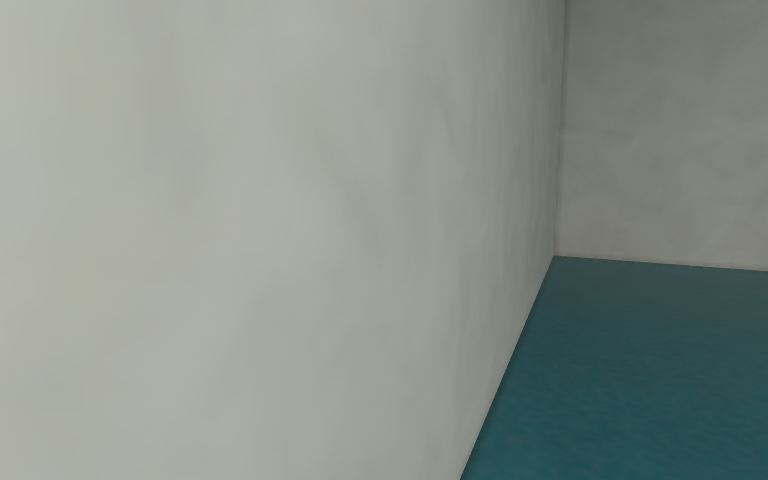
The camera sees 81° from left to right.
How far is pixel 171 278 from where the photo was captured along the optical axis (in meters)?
0.448

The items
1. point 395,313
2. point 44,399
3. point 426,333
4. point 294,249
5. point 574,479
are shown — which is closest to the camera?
point 44,399

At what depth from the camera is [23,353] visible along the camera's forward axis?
13.20 inches

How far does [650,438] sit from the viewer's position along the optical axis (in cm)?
171.3

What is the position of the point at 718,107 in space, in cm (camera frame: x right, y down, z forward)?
(255.1, -101.1, 344.8)

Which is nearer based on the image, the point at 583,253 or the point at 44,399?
the point at 44,399

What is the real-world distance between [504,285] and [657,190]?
2.473m

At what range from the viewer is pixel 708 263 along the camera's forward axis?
3700 millimetres

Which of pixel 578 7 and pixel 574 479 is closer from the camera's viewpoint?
pixel 574 479

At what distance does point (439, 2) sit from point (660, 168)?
337.8 cm

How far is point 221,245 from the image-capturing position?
0.504 m

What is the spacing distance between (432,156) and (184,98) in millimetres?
728

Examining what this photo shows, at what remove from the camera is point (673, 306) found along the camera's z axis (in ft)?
9.634

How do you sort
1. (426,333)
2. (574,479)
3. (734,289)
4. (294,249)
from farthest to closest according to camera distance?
1. (734,289)
2. (574,479)
3. (426,333)
4. (294,249)

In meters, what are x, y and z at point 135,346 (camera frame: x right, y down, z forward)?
(-0.229, 0.098, 0.417)

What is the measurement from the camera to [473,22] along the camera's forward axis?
1.346 m

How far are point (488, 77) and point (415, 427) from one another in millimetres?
1146

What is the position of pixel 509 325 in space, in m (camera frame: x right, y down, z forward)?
(0.628, 0.428, 2.261)

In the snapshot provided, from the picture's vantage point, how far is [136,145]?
40.6 cm

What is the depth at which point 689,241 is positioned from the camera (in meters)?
3.724

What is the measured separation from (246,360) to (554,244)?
4041 mm

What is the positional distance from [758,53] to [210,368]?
14.081ft

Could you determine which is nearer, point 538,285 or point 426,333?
point 426,333
